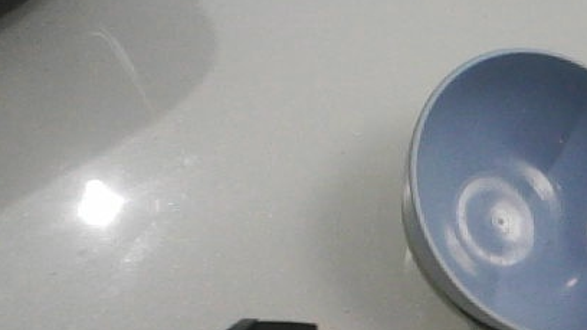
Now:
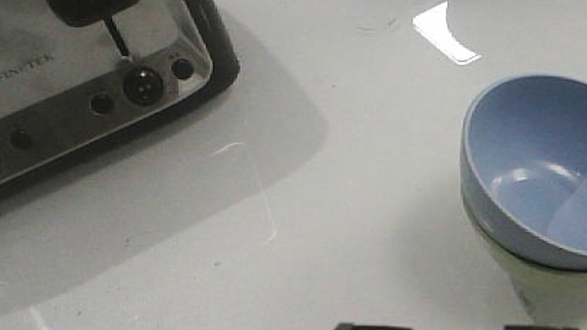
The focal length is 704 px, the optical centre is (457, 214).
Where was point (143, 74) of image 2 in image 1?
out of view
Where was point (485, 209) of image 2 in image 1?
[439, 275]
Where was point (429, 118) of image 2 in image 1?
[354, 36]
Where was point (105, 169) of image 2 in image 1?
out of view
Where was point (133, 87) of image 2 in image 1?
out of view
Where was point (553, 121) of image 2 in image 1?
[522, 98]
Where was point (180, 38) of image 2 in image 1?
out of view
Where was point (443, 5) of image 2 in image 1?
out of view
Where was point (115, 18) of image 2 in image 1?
out of view
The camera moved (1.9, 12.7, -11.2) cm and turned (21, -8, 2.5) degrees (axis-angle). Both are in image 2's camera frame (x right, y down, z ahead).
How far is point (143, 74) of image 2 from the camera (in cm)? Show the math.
Same point in image 1: out of view, so can't triangulate
Estimated depth ≈ 50.5 cm
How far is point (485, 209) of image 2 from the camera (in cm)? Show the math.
Same point in image 1: (439, 275)
Lens distortion: small
Corrected for the turn = (439, 275) rotated by (-21, 8, -2.5) degrees = (551, 557)
Parallax in y = 557 − 209 = 348 px
Pixels from centre = 557 − 214 = 343 px
Depth = (focal length × move down − pixels from centre × move ahead) ÷ parallax = (704 × 12.7 − 343 × (-11.2)) ÷ 348 = (8940.8 − (-3841.6)) ÷ 348 = 12782.4 ÷ 348 = 36.7 cm
